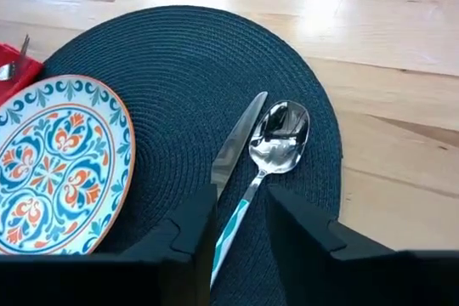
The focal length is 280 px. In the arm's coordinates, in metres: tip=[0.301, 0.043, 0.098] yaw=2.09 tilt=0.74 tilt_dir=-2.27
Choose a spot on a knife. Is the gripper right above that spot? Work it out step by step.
Knife: at (224, 162)
Going straight down, the gripper lands at: (279, 222)
Gap right in the image ≈ -0.040 m
Gap up in the image ≈ 0.048 m
Image right, in the arm's axes = (cos(yaw), sin(yaw)) = (cos(2.09), sin(2.09)) = (-0.496, 0.868)
Image up, in the arm's axes = (-sin(yaw), cos(yaw)) = (-0.868, -0.496)
Move = gap right · image right + gap up · image up = -0.040 · (-0.496, 0.868) + 0.048 · (-0.868, -0.496) = (-0.022, -0.059) m
Target = tip + move = (0.301, 0.043) + (-0.022, -0.059) = (0.279, -0.016) m
Distance to move = √((-0.022)² + (-0.059)²) = 0.063 m
Lined up (within 0.02 m)? 0.063 ≥ 0.02, so no
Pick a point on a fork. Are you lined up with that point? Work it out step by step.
Fork: at (8, 69)
Going straight down, the gripper lands at: (279, 222)
Gap right in the image ≈ -0.312 m
Gap up in the image ≈ 0.189 m
Image right, in the arm's axes = (cos(yaw), sin(yaw)) = (cos(2.09), sin(2.09)) = (-0.496, 0.868)
Image up, in the arm's axes = (-sin(yaw), cos(yaw)) = (-0.868, -0.496)
Move = gap right · image right + gap up · image up = -0.312 · (-0.496, 0.868) + 0.189 · (-0.868, -0.496) = (-0.009, -0.365) m
Target = tip + move = (0.301, 0.043) + (-0.009, -0.365) = (0.292, -0.322) m
Distance to move = √((-0.009)² + (-0.365)²) = 0.365 m
Lined up (within 0.02 m)? 0.365 ≥ 0.02, so no
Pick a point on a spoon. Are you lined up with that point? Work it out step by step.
Spoon: at (280, 132)
Going straight down, the gripper lands at: (279, 222)
Gap right in the image ≈ 0.008 m
Gap up in the image ≈ 0.061 m
Image right, in the arm's axes = (cos(yaw), sin(yaw)) = (cos(2.09), sin(2.09)) = (-0.496, 0.868)
Image up, in the arm's axes = (-sin(yaw), cos(yaw)) = (-0.868, -0.496)
Move = gap right · image right + gap up · image up = 0.008 · (-0.496, 0.868) + 0.061 · (-0.868, -0.496) = (-0.057, -0.023) m
Target = tip + move = (0.301, 0.043) + (-0.057, -0.023) = (0.244, 0.020) m
Distance to move = √((-0.057)² + (-0.023)²) = 0.061 m
Lined up (within 0.02 m)? 0.061 ≥ 0.02, so no
